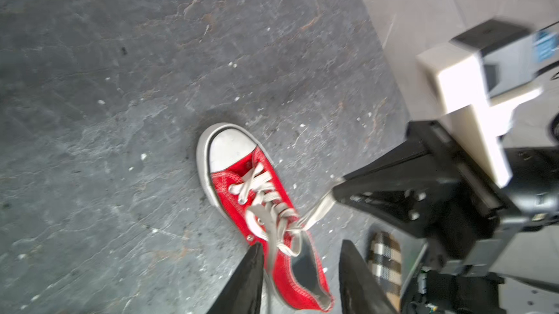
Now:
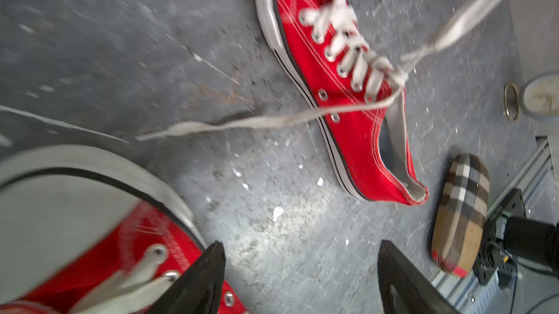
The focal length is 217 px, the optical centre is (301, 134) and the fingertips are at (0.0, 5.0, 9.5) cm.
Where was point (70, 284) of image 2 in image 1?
out of view
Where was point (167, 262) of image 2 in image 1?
out of view
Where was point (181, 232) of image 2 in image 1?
out of view
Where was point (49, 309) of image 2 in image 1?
out of view
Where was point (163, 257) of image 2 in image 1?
out of view
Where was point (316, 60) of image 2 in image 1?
[241, 216]
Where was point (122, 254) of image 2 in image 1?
out of view
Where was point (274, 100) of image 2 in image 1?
[217, 242]
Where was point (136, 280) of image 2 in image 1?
out of view
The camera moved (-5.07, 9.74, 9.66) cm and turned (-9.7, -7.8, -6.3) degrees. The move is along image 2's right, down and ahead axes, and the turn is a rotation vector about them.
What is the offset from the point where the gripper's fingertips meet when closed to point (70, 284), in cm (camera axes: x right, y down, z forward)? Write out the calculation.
Same point in image 1: out of view, so can't triangulate
Depth ≈ 10.1 cm
Right of the camera ≈ -10.8 cm
Down from the camera ≈ 6.6 cm
Offset = (right, down, depth) − fingertips = (-10.8, 6.6, 10.1) − (0.0, 5.0, 9.5) = (-10.8, 1.6, 0.6) cm
Between the fingers? no
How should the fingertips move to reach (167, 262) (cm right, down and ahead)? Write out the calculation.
Same point in image 1: out of view, so can't triangulate
Depth ≈ 12.0 cm
Right of the camera ≈ -7.4 cm
Down from the camera ≈ 6.7 cm
Offset = (right, down, depth) − fingertips = (-7.4, 6.7, 12.0) − (0.0, 5.0, 9.5) = (-7.4, 1.7, 2.5) cm
Between the fingers? no
